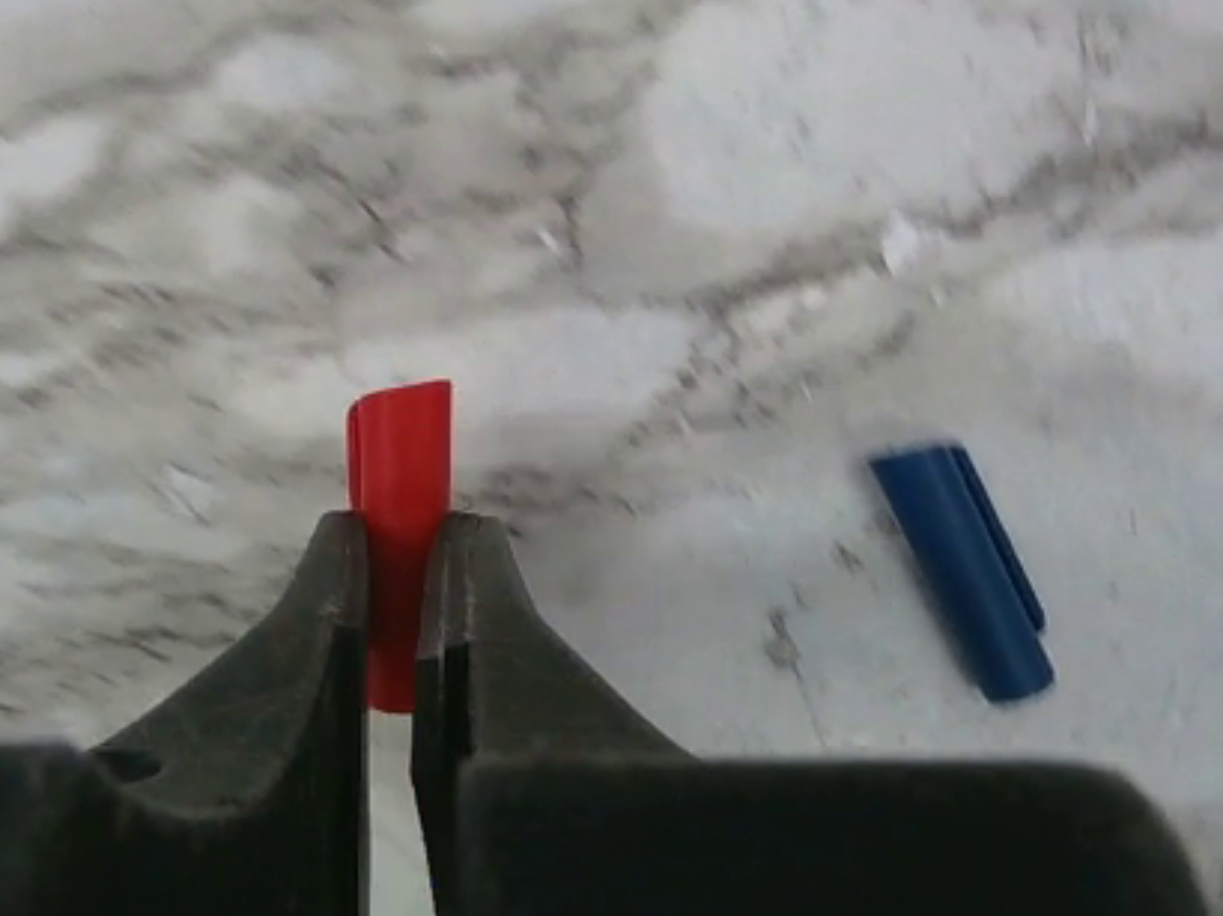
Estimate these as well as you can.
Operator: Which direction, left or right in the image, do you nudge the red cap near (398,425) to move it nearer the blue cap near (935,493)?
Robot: Right
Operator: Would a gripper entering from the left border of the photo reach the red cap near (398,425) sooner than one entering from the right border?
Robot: Yes
